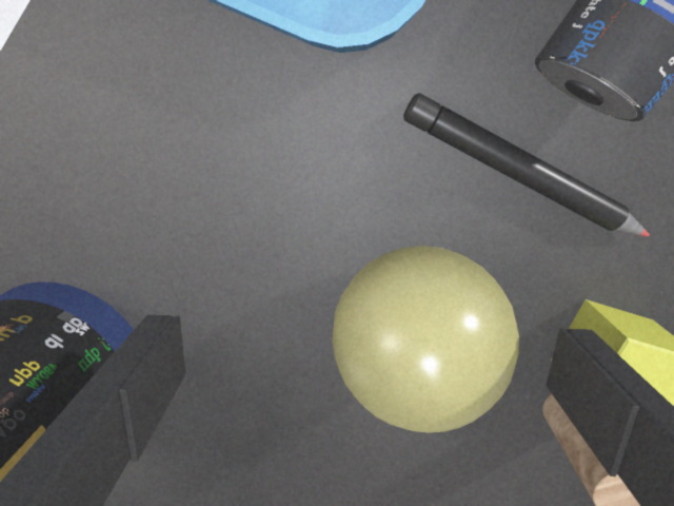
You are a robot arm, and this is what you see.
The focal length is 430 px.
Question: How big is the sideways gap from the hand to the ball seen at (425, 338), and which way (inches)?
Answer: Just about 0.6 in right.

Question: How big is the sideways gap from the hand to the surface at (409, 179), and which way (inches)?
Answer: Just about 0.6 in right.

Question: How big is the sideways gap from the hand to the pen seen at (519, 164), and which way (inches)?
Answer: Just about 1.9 in right.

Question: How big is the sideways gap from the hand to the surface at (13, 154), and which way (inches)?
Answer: Just about 4.8 in left.

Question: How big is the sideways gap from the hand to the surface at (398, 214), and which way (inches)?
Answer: Just about 0.5 in right.

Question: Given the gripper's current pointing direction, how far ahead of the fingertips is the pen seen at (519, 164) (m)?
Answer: 0.035 m forward.

